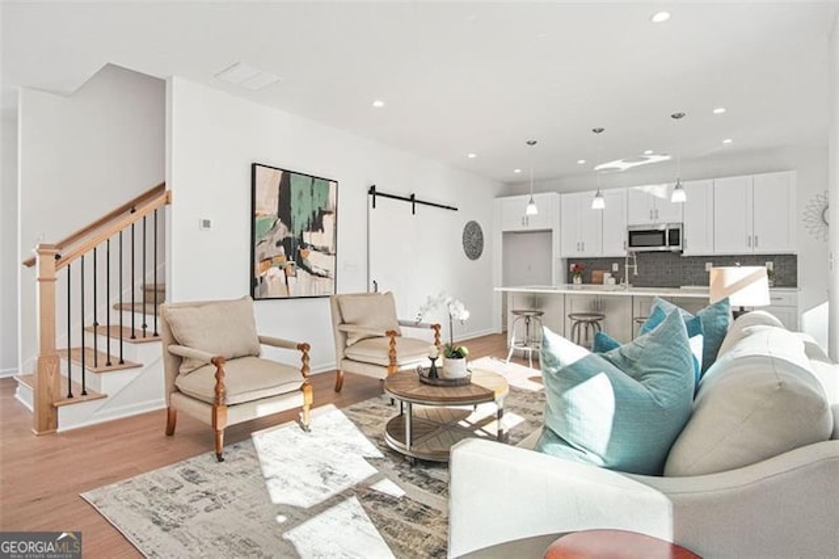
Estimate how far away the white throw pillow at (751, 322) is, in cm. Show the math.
Edge pixels: (719, 353), (784, 326)
Actual span: about 34.9 cm
Span in pixels = sqrt((784 - 719)^2 + (353 - 326)^2) = 70 px
Focal length: about 440 px
Depth = focal length * actual span / span in pixels = 440 * 34.9 / 70 = 219.4 cm
